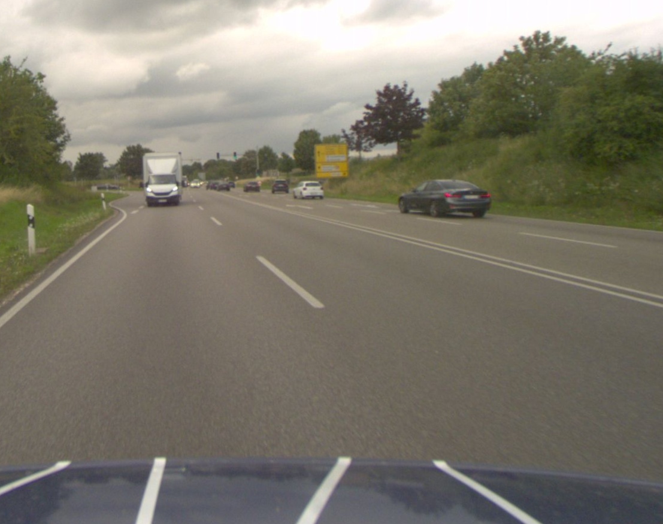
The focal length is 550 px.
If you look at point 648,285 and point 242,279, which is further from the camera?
point 648,285

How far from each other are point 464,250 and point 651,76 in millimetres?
17234

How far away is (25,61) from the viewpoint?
24670 millimetres

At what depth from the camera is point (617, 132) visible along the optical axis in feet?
86.0

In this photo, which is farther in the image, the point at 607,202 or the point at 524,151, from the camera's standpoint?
the point at 524,151

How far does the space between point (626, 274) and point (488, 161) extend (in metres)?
28.2

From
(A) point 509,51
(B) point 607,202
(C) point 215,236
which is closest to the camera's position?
(C) point 215,236

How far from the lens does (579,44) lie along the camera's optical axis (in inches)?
1738

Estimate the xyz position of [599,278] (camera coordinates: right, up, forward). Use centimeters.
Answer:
(391, -15, 1044)

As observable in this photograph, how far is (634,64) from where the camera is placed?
25.6m

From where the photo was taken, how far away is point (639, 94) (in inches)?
1027

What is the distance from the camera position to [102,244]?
514 inches

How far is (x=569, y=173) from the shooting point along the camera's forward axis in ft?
92.8

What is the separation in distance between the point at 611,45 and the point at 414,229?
29193mm

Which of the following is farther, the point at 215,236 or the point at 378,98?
the point at 378,98

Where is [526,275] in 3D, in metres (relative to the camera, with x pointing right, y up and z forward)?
(2.88, -0.14, 10.32)

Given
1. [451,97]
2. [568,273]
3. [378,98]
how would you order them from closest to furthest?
[568,273]
[378,98]
[451,97]

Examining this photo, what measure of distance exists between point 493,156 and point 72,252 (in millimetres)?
31814

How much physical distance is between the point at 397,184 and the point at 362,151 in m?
30.8

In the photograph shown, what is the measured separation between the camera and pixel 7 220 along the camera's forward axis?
16.2 meters

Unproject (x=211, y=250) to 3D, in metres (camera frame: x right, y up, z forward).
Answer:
(-2.72, 0.23, 12.02)

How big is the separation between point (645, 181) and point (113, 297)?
2227 centimetres

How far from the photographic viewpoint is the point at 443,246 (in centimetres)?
1394
